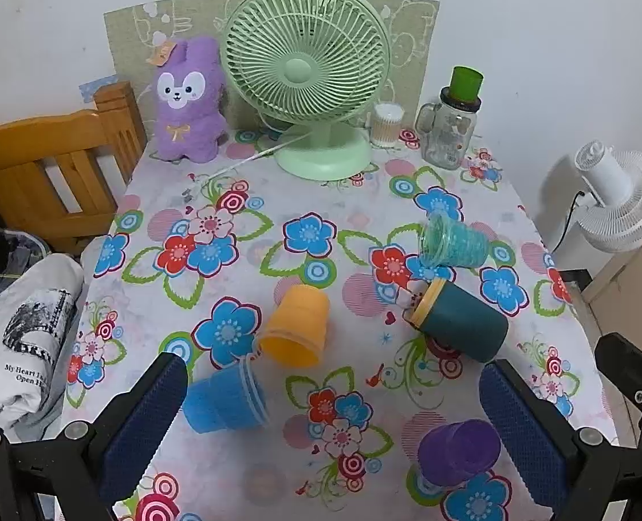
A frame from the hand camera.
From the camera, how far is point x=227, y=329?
Around 40.7 centimetres.
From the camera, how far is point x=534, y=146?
Around 73.9 centimetres.
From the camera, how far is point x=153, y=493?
Around 28.0 centimetres.
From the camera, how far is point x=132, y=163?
Around 63.6 centimetres.
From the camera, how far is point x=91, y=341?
Around 37.9 centimetres.
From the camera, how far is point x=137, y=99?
Around 57.4 centimetres.
